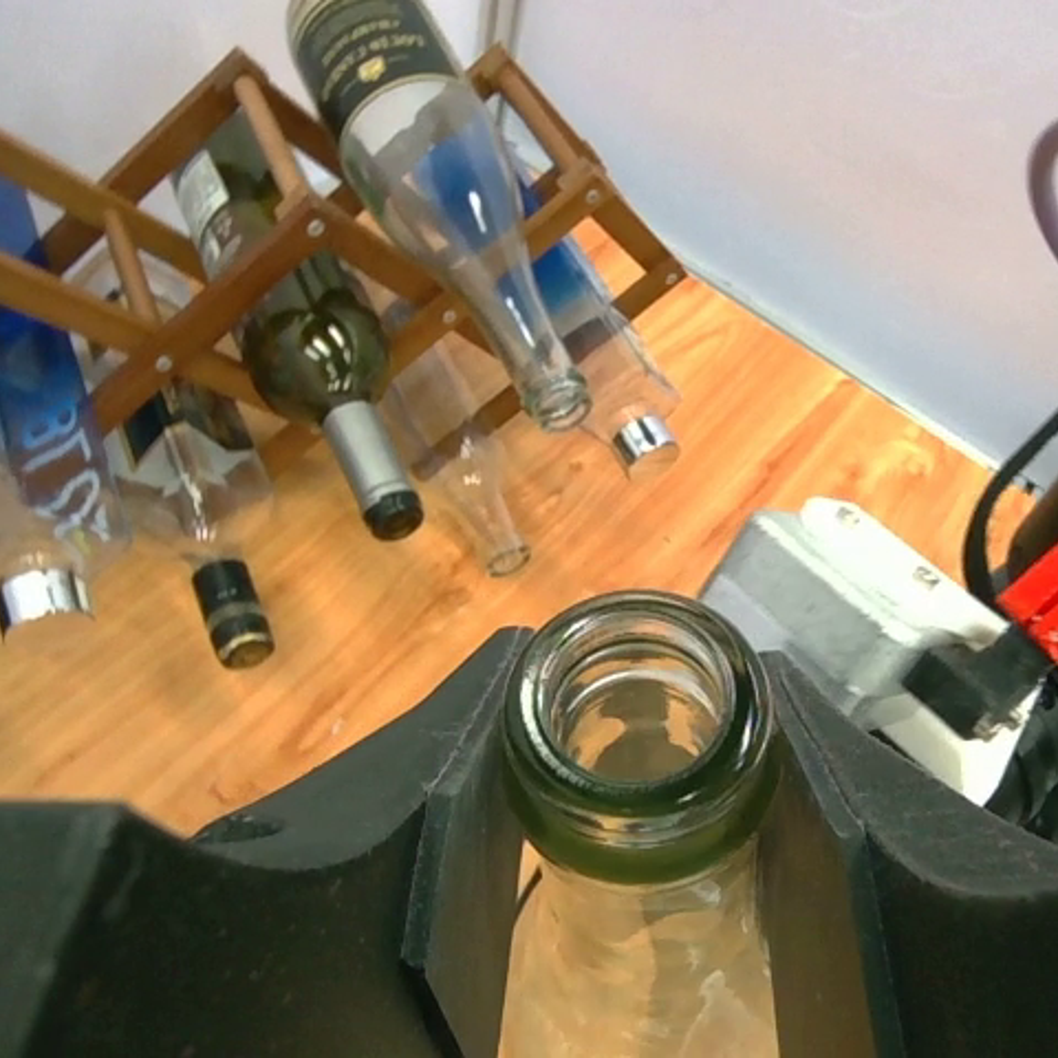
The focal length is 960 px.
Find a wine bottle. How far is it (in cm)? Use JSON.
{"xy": [406, 120], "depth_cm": 47.5}
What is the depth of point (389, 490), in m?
0.45
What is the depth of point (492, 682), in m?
0.12
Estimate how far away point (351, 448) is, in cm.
46.4
